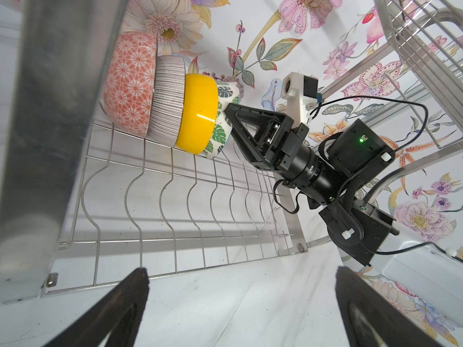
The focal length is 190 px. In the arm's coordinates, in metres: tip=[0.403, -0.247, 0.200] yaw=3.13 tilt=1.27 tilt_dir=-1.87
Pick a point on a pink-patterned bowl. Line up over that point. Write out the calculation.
Pink-patterned bowl: at (130, 76)
Going straight down, the gripper lands at: (120, 310)
Offset right in the picture: about -0.089 m, ignoring height (the point only appears right of the landing spot because of the viewpoint)
Offset up in the picture: about 0.163 m
Picture right, in the arm's axes = (cos(yaw), sin(yaw)) = (cos(3.13), sin(3.13)) = (-1.000, 0.012)
Picture up, in the arm's axes = (-sin(yaw), cos(yaw)) = (-0.012, -1.000)
Move = offset right * picture right + offset up * picture up = -0.089 * (-1.000, 0.012) + 0.163 * (-0.012, -1.000) = (0.087, -0.164) m
New position = tip + move = (0.403, -0.247) + (0.087, -0.164) = (0.490, -0.411) m
Distance to move = sqrt(0.087^2 + (-0.164)^2) = 0.186 m
Lined up before the move (within 0.02 m)? 0.186 >= 0.02, so no
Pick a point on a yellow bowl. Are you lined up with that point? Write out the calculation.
Yellow bowl: at (202, 92)
Going straight down, the gripper lands at: (120, 310)
Offset right in the picture: about -0.019 m, ignoring height (the point only appears right of the landing spot because of the viewpoint)
Offset up in the picture: about 0.203 m
Picture right, in the arm's axes = (cos(yaw), sin(yaw)) = (cos(3.13), sin(3.13)) = (-1.000, 0.012)
Picture up, in the arm's axes = (-sin(yaw), cos(yaw)) = (-0.012, -1.000)
Move = offset right * picture right + offset up * picture up = -0.019 * (-1.000, 0.012) + 0.203 * (-0.012, -1.000) = (0.017, -0.203) m
New position = tip + move = (0.403, -0.247) + (0.017, -0.203) = (0.420, -0.450) m
Distance to move = sqrt(0.017^2 + (-0.203)^2) = 0.204 m
Lined up (within 0.02 m)? 0.204 >= 0.02, so no
